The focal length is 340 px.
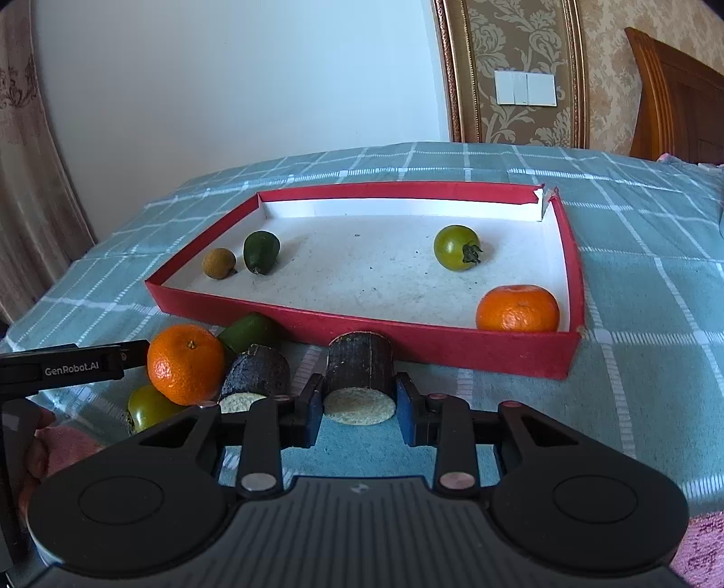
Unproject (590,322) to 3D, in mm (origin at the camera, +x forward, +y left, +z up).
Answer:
(179, -147, -13)

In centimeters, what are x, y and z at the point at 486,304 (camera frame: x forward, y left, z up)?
(16.8, -6.6, -0.2)

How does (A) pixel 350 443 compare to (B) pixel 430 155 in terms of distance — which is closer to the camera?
(A) pixel 350 443

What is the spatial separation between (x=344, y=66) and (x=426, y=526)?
0.915 metres

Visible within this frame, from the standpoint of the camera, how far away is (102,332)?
26.3 cm

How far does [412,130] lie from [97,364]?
34.29 inches

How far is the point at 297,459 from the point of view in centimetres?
14.8

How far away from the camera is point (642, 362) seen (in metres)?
0.145

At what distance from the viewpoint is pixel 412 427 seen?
0.094 meters

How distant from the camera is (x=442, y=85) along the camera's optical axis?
669mm

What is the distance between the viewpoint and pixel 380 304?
22.7 cm

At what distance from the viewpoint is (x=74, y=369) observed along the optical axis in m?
0.139

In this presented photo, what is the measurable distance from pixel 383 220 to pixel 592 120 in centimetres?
88.6

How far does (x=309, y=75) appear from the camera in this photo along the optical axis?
0.719 m

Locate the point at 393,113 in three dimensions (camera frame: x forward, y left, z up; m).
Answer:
(0.781, -0.089, 0.490)

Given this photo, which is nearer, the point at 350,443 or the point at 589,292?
the point at 350,443

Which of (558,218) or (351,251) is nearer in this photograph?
(558,218)

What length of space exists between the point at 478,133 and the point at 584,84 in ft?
1.204

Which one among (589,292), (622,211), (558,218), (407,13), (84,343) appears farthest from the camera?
(407,13)

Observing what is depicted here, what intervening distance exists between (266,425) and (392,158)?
0.509 meters

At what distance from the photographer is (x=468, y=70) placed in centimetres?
62.3

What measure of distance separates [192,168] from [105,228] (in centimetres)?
45.2

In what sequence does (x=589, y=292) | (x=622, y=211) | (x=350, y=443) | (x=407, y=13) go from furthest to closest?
(x=407, y=13) → (x=622, y=211) → (x=589, y=292) → (x=350, y=443)
